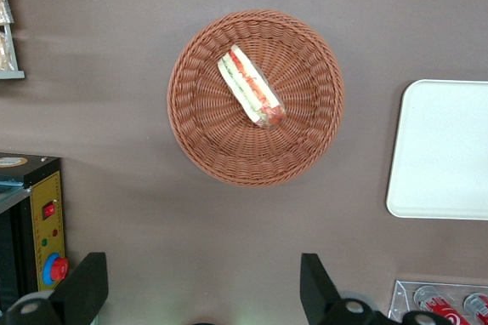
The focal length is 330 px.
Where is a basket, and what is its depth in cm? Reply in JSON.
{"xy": [203, 135], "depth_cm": 61.0}
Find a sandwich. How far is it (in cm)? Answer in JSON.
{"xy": [250, 88], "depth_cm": 49.7}
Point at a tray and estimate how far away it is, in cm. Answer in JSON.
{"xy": [450, 152], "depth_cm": 61.8}
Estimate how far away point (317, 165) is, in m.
0.631
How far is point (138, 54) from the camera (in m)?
0.586
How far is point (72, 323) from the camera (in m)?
0.116
